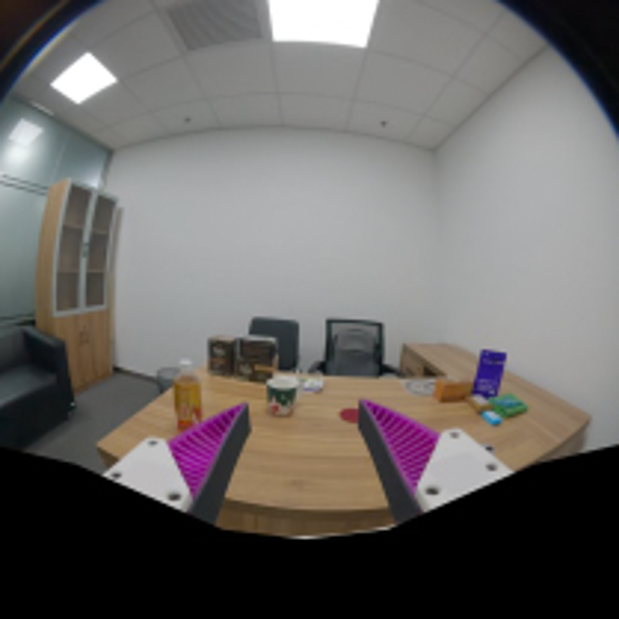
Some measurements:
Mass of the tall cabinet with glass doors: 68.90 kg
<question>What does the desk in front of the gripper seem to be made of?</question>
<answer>It seems to be made of light brown wood or a wood-look board.</answer>
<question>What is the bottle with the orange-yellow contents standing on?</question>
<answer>The bottle is standing on the wooden desk.</answer>
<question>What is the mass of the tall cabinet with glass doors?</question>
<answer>The tall cabinet with glass doors has a mass of 68.90 kg.</answer>
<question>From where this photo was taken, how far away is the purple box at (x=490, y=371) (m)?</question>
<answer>~0.80 metres.</answer>
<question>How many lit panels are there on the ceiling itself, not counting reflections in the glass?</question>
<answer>Two</answer>
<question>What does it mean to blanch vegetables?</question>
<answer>Boil them briefly, then cool them quickly</answer>
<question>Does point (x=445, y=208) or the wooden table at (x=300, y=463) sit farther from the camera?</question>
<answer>Point (x=445, y=208).</answer>
